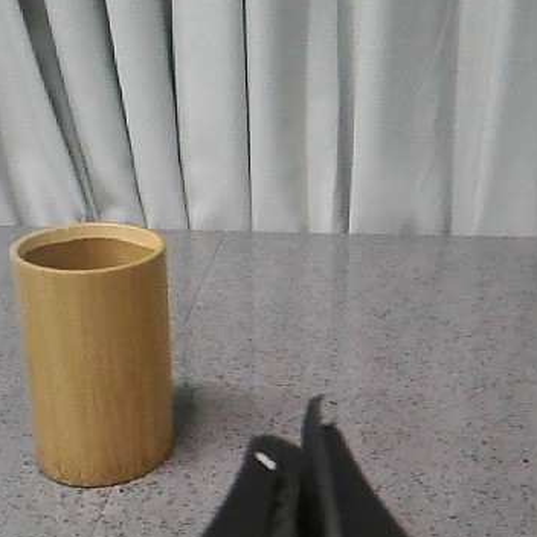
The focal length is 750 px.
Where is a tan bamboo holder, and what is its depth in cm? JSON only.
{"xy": [90, 279], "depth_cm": 37.9}
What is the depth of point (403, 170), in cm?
81.6
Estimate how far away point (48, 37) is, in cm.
77.3
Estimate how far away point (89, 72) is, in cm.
77.9
